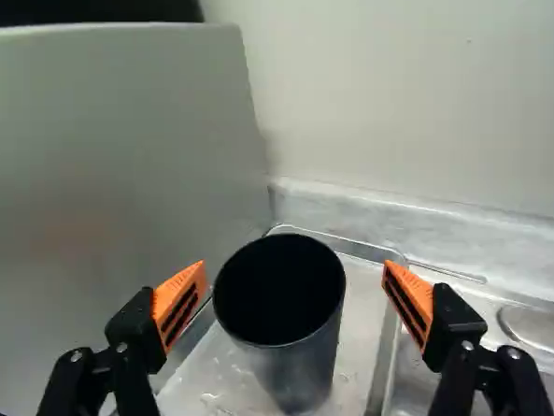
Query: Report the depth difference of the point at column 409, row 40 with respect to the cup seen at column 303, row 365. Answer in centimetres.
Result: About 11.5 centimeters
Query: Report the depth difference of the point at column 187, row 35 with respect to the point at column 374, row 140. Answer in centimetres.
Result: About -11.1 centimeters
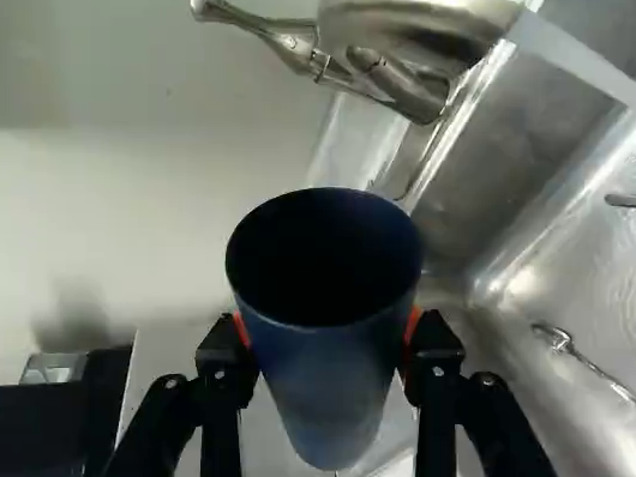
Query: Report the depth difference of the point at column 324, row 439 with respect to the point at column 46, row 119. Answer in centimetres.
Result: About -22.4 centimeters
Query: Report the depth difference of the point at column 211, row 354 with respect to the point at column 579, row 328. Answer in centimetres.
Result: About -24.6 centimeters
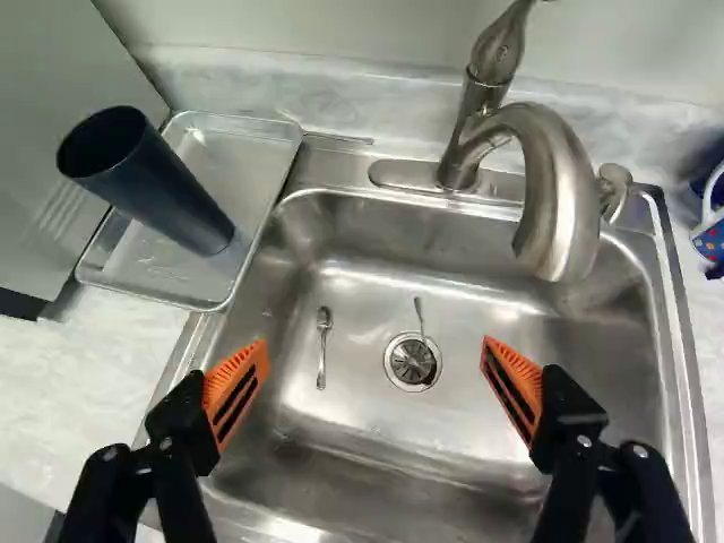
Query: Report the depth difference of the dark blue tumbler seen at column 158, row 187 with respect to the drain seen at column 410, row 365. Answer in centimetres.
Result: About -26.9 centimeters
